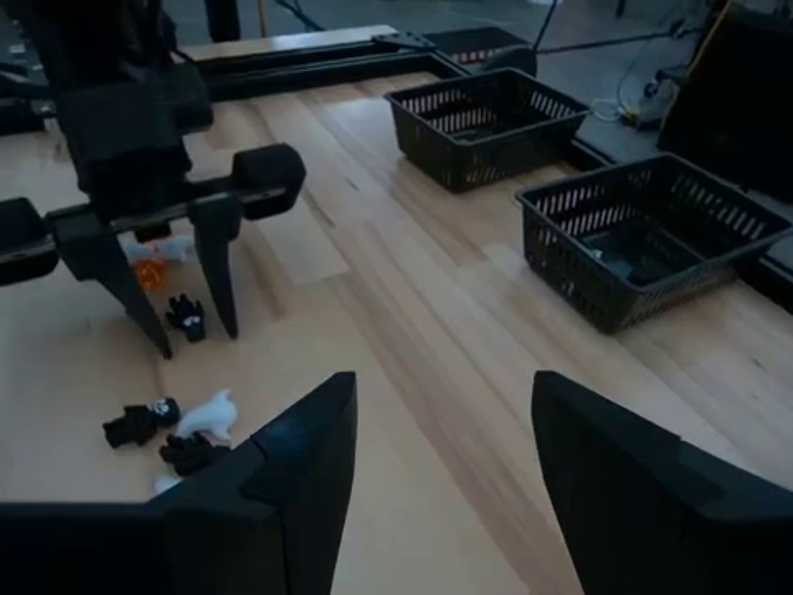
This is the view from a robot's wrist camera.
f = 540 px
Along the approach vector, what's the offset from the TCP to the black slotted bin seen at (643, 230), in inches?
13 inches ahead.
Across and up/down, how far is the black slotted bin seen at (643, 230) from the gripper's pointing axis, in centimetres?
Move 19 centimetres right and 4 centimetres down.
